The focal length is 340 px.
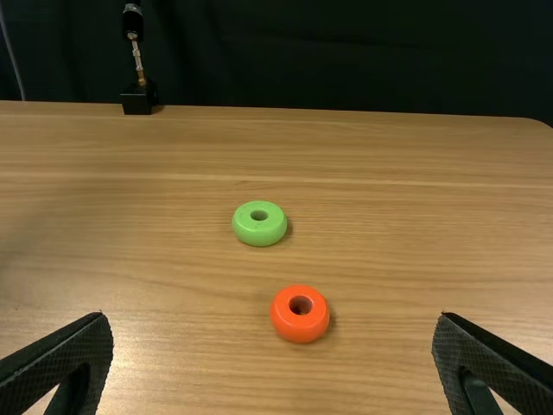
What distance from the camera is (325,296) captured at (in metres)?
0.27

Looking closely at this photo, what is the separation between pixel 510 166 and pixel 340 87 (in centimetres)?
34.5

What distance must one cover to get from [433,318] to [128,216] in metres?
0.30

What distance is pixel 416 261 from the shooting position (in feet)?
1.01

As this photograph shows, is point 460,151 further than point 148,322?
Yes

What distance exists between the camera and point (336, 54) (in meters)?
0.64

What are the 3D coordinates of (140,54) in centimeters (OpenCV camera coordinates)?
(-21.9, -26.0, 55.8)

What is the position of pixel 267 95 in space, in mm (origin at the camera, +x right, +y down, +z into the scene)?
(-7, -238, 702)

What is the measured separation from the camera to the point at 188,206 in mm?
366

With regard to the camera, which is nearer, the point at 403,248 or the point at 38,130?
the point at 403,248

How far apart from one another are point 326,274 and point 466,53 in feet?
1.86

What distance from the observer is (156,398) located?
0.21 meters

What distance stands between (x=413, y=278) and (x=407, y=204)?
0.369 ft

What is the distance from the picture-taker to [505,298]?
277 mm

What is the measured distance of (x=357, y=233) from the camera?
337 millimetres

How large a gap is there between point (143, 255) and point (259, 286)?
0.11 m

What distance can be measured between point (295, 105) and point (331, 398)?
60.1cm

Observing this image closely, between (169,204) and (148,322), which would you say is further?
(169,204)

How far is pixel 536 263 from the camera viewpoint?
1.016 ft

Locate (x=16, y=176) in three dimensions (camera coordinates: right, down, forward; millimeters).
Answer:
(-310, -39, 405)

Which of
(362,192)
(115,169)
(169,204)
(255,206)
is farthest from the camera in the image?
(115,169)

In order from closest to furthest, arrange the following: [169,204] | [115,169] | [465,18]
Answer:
[169,204] → [115,169] → [465,18]

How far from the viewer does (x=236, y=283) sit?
0.931ft
